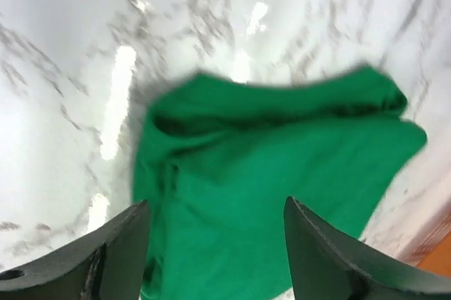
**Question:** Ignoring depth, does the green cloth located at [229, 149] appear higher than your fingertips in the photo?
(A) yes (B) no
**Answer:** (A) yes

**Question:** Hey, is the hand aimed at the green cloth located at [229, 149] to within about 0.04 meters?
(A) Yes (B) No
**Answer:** (A) Yes

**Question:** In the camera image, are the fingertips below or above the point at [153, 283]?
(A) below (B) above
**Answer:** (B) above

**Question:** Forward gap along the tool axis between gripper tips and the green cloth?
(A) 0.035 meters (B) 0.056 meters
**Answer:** (B) 0.056 meters

